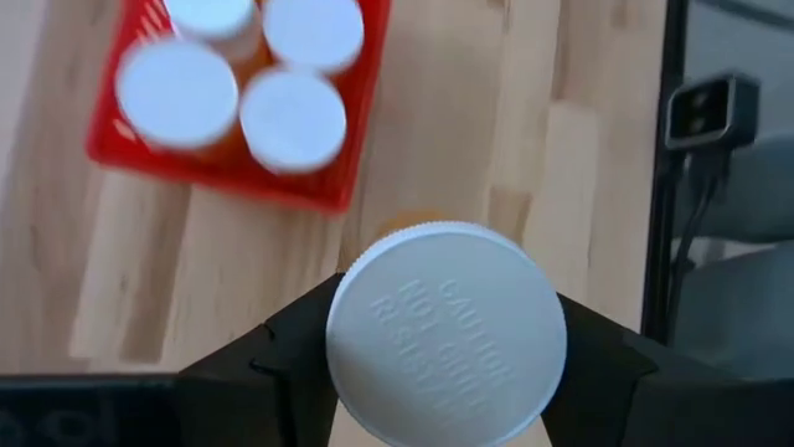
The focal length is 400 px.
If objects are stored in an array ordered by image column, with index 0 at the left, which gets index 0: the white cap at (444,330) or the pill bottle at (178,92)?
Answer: The pill bottle.
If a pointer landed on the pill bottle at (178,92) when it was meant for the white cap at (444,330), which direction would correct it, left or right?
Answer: Right.
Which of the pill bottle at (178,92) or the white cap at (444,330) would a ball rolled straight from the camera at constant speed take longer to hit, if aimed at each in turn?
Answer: The pill bottle.
